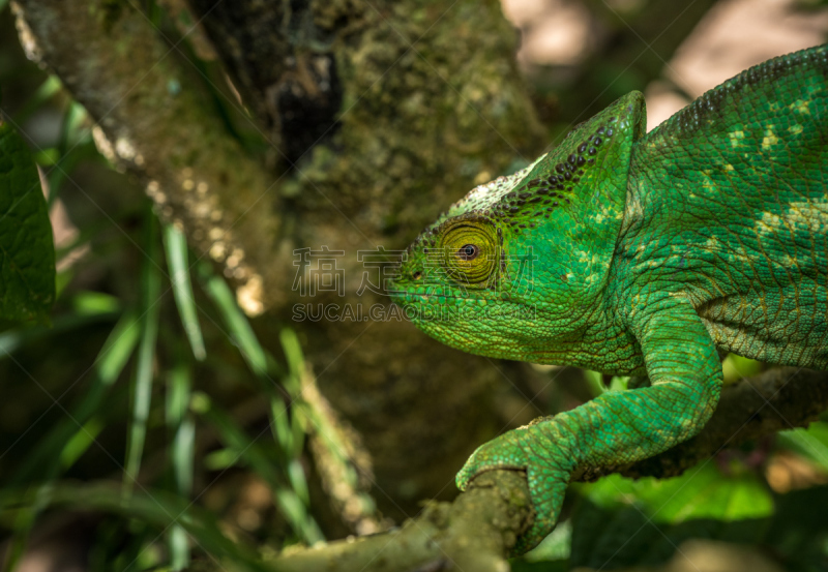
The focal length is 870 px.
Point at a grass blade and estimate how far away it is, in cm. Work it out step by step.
Position in the image: (144, 358)
Opposite edges: (127, 494), (150, 211)
Apparent size = √((150 - 127)² + (494 - 211)²) = 284 px
Actual size ≈ 9.5 cm
Distance = focal length · actual size / apparent size = 870 · 9.5 / 284 = 29.1 cm
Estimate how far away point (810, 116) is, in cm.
16.1
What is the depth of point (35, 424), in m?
0.391
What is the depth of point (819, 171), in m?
0.164
